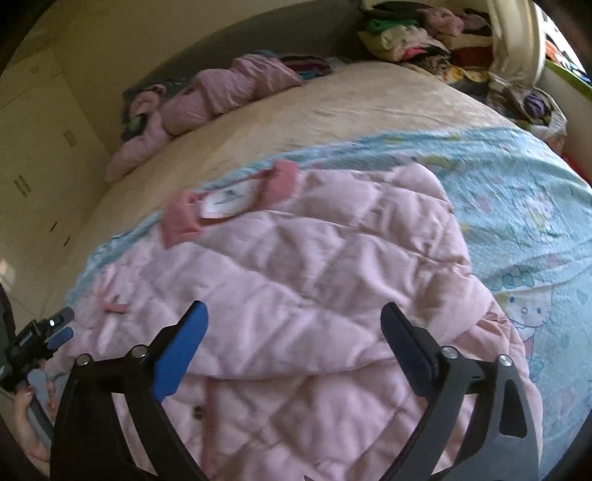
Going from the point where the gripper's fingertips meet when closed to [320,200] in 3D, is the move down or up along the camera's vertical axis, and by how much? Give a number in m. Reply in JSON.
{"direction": "up", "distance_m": 0.078}

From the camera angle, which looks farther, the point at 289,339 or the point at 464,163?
the point at 464,163

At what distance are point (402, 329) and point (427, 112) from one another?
0.56 meters

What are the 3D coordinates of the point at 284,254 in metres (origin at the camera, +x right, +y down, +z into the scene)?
(-0.009, 0.010, 0.198)

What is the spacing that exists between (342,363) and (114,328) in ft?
0.93

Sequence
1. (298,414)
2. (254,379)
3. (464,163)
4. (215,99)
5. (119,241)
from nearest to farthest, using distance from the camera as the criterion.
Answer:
(298,414)
(254,379)
(464,163)
(119,241)
(215,99)

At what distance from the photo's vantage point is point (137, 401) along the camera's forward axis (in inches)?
1.70

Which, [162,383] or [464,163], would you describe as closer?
[162,383]

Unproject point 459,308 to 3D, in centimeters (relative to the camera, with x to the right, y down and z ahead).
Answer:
(11.6, 4.6, 12.4)

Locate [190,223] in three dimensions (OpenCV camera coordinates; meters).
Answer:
(-0.153, -0.028, 0.310)

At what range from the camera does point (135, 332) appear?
18.7cm

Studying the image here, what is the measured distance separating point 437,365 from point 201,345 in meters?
0.17

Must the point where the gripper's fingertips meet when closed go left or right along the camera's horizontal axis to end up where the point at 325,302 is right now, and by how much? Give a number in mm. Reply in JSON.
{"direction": "right", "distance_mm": 22}

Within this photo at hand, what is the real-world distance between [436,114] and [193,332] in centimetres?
60.0

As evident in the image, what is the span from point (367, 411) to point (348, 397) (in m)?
0.02

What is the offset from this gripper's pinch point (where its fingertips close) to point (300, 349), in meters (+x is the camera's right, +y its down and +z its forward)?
(0.003, 0.037, 0.016)

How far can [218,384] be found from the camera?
0.16 meters

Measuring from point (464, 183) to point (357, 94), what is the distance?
546 mm

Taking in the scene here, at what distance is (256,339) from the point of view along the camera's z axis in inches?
6.17

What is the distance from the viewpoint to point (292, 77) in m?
0.88

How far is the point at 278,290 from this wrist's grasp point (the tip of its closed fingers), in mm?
53

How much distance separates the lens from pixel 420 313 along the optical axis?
0.450 feet

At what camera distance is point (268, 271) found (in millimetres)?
196

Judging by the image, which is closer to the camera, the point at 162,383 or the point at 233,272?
the point at 162,383

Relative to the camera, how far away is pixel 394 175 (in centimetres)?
22.1

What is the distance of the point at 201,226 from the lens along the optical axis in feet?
1.02

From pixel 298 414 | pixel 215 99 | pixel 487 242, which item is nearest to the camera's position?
pixel 298 414
